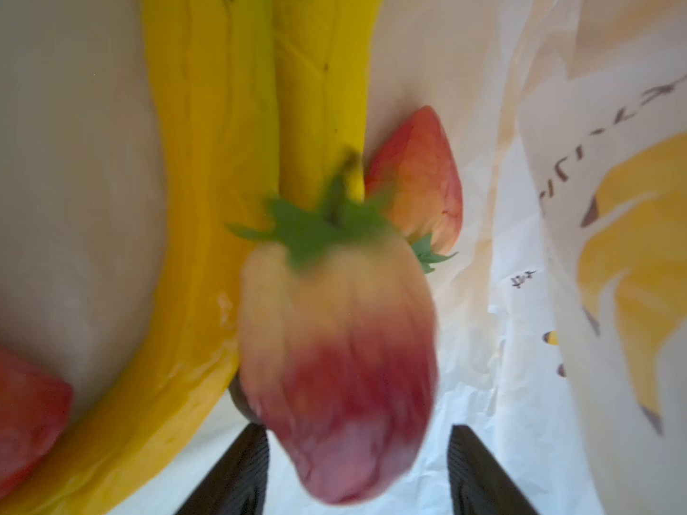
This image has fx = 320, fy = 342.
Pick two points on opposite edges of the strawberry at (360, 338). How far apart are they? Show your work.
True span ≈ 4.6 cm
Edges: (238, 341), (434, 337)
Span in the image = √((434 − 238)² + (341 − 337)²) = 196 px
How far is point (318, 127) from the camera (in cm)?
9.2
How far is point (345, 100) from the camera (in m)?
0.09
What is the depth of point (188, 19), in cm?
6.7
